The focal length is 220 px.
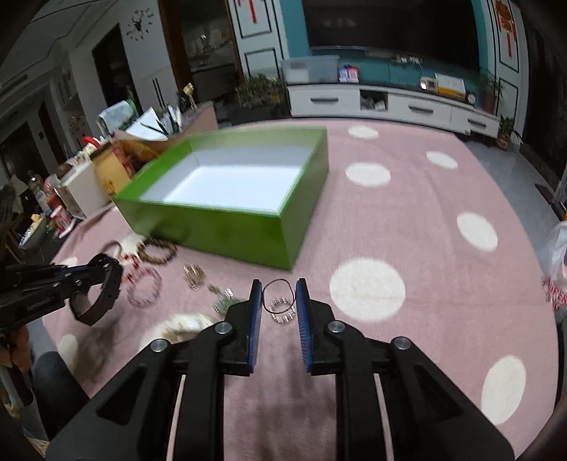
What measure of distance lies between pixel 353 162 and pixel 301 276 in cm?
23.8

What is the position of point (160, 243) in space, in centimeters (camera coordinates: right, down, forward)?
(-16.4, 1.8, 26.6)

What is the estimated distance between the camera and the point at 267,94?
1768mm

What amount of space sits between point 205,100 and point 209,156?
3147 millimetres

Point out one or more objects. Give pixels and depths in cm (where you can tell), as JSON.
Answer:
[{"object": "thin dark ring", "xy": [279, 291]}, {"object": "beaded silver ring", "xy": [282, 310]}, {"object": "pink tablecloth", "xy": [408, 248], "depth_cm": 20.8}]

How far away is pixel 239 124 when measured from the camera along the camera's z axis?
5.775ft

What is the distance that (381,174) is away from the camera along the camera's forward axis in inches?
12.35

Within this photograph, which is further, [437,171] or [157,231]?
[437,171]

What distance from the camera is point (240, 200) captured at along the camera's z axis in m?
0.31

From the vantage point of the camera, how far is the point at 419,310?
15.7cm

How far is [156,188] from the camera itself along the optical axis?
33.6 cm

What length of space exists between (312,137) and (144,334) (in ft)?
1.12

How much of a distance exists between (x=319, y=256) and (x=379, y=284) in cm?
6.9

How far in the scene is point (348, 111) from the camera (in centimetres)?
158.2

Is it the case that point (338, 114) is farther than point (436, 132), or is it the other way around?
point (338, 114)

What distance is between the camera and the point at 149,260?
0.25m

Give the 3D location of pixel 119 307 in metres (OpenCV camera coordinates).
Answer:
(-0.199, 0.096, 0.203)

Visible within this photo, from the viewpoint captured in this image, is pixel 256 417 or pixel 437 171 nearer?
pixel 256 417
